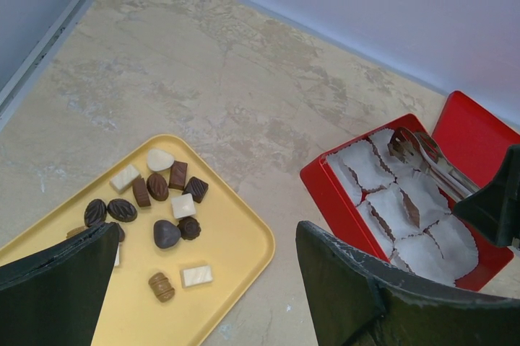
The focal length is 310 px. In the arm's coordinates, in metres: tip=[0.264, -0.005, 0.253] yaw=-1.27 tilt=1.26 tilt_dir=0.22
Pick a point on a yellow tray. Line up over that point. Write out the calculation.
Yellow tray: pixel (233, 246)
Spot straight below the gripper: (165, 276)
Gap right in the image ≈ 0.084 m
Gap up in the image ≈ 0.040 m
Image right, in the arm's axes = (cos(yaw), sin(yaw)) = (cos(-1.27), sin(-1.27)) = (0.296, -0.955)
Image up, in the arm's axes = (-sin(yaw), cos(yaw)) = (0.955, 0.296)
Move = gap right × image right + gap up × image up = 0.084 × (0.296, -0.955) + 0.040 × (0.955, 0.296) = (0.063, -0.068) m
New position = tip + move = (0.264, -0.005) + (0.063, -0.068) = (0.327, -0.073) m
Length of the move = √(0.063² + (-0.068)²) = 0.093 m
Lined up already (within 0.02 m)? 0.093 ≥ 0.02, so no
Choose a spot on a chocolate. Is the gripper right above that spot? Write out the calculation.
Chocolate: pixel (120, 208)
Spot straight below the gripper: (165, 276)
Gap right in the image ≈ -0.057 m
Gap up in the image ≈ 0.074 m
Image right, in the arm's axes = (cos(yaw), sin(yaw)) = (cos(-1.27), sin(-1.27)) = (0.296, -0.955)
Image up, in the arm's axes = (-sin(yaw), cos(yaw)) = (0.955, 0.296)
Move = gap right × image right + gap up × image up = -0.057 × (0.296, -0.955) + 0.074 × (0.955, 0.296) = (0.054, 0.076) m
New position = tip + move = (0.264, -0.005) + (0.054, 0.076) = (0.318, 0.071) m
Length of the move = √(0.054² + 0.076²) = 0.093 m
Lined up (within 0.02 m)? 0.093 ≥ 0.02, so no
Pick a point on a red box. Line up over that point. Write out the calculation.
Red box: pixel (335, 205)
Spot straight below the gripper: (165, 276)
Gap right in the image ≈ 0.215 m
Gap up in the image ≈ 0.095 m
Image right, in the arm's axes = (cos(yaw), sin(yaw)) = (cos(-1.27), sin(-1.27)) = (0.296, -0.955)
Image up, in the arm's axes = (-sin(yaw), cos(yaw)) = (0.955, 0.296)
Move = gap right × image right + gap up × image up = 0.215 × (0.296, -0.955) + 0.095 × (0.955, 0.296) = (0.154, -0.177) m
New position = tip + move = (0.264, -0.005) + (0.154, -0.177) = (0.418, -0.182) m
Length of the move = √(0.154² + (-0.177)²) = 0.235 m
Lined up already (within 0.02 m)? 0.235 ≥ 0.02, so no
